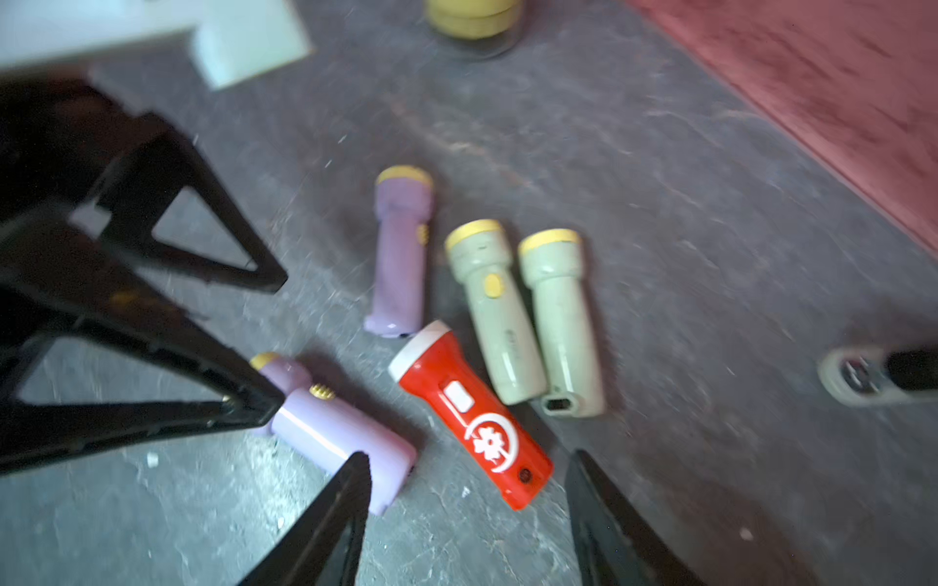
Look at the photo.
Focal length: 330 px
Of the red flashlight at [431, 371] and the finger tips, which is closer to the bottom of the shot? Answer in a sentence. The finger tips are nearer the bottom of the shot than the red flashlight at [431, 371].
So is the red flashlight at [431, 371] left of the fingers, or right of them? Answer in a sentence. From the hand's current position, the red flashlight at [431, 371] is to the left.
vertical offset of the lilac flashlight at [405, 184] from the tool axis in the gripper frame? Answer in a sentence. The TCP, moving up or down in the gripper's own frame to center on the lilac flashlight at [405, 184], needs to go 42 mm up.
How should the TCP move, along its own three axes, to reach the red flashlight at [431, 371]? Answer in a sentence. The TCP reaches the red flashlight at [431, 371] after a tool-frame translation of 21 mm left, 46 mm down and 98 mm forward.
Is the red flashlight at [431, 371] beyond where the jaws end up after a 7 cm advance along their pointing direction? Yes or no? yes
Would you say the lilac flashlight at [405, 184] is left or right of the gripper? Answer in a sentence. To reach the lilac flashlight at [405, 184], the hand has to go left.
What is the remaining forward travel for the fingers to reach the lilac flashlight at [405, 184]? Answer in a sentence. Along where the gripper points, the separation between its tips and the lilac flashlight at [405, 184] is 194 mm.
